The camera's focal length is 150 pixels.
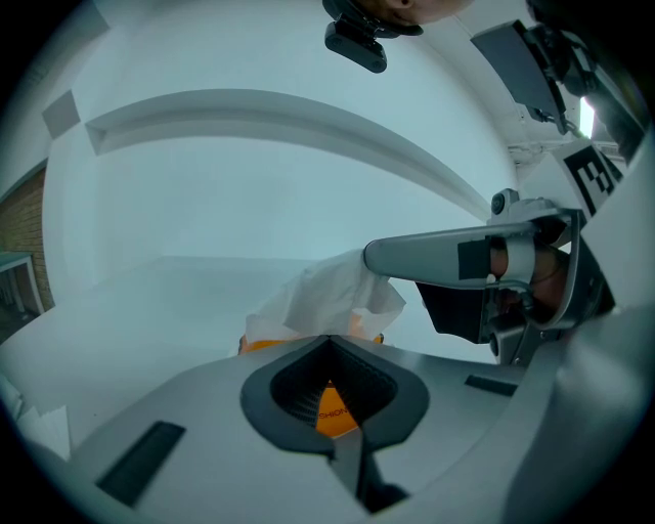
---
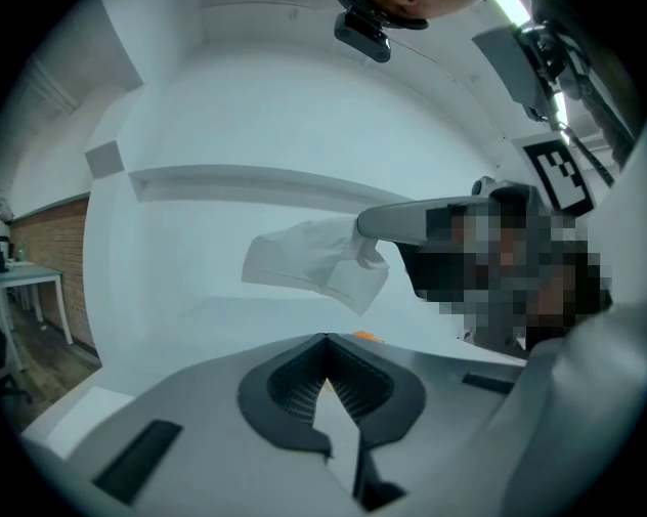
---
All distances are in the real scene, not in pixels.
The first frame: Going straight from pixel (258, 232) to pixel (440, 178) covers 1400mm.
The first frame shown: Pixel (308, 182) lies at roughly 700mm from the camera.
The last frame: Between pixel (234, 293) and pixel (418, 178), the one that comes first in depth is pixel (234, 293).
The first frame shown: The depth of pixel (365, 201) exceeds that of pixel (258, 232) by 154mm.
